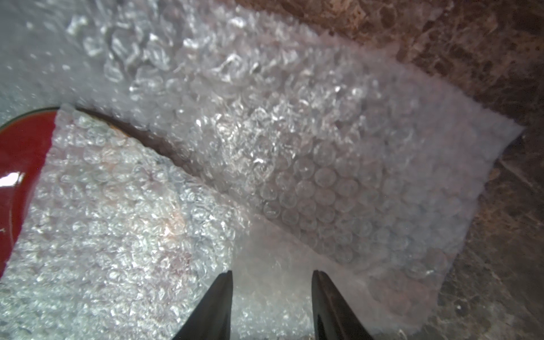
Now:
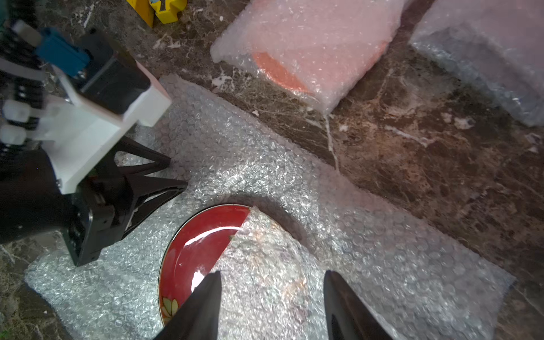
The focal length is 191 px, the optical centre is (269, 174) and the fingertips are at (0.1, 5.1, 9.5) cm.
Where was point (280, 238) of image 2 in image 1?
[134, 154]
